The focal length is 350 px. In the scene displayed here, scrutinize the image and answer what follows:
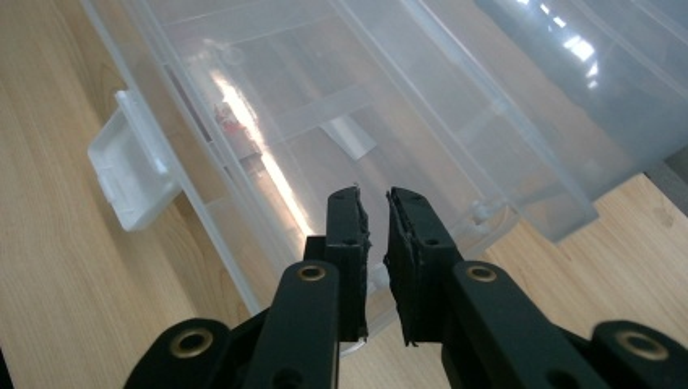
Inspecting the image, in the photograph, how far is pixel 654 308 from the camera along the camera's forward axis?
0.34 m

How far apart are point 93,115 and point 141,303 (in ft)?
0.56

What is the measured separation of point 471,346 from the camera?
6.4 centimetres

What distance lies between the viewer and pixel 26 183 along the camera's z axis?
0.865ft

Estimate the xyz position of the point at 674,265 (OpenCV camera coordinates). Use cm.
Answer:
(34.9, 7.5, 37.0)

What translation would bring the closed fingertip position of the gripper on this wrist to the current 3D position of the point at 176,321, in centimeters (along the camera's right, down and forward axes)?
(-12.6, 8.3, 13.3)

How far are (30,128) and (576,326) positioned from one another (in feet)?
1.62

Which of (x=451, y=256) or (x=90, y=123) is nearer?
(x=451, y=256)

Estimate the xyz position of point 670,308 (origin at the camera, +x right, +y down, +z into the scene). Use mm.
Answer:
(321, 113, 345)

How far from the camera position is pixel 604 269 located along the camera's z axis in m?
0.35

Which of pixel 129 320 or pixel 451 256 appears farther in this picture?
pixel 129 320

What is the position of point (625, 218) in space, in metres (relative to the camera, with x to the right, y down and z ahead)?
(0.310, 0.026, 0.384)

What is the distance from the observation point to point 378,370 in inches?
10.27

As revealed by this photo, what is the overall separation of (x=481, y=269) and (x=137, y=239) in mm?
265

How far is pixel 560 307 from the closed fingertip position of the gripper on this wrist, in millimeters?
295

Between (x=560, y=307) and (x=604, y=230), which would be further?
(x=604, y=230)

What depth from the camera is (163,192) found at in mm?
202

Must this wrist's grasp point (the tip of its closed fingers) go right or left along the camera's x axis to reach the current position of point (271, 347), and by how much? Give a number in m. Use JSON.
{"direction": "left", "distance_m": 0.020}

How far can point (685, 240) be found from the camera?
0.39 meters

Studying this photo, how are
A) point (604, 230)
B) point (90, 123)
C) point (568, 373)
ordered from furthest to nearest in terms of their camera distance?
point (604, 230)
point (90, 123)
point (568, 373)

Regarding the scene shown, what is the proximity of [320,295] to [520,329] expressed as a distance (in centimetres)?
3.4

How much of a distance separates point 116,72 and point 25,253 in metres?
0.17

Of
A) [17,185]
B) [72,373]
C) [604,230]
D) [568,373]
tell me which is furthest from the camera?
[604,230]

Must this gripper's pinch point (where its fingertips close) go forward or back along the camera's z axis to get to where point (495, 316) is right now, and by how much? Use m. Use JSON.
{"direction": "back", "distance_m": 0.054}

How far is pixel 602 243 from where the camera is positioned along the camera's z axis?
0.36 meters

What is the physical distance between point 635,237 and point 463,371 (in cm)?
42.5

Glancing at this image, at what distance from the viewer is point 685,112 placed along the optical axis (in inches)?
10.77
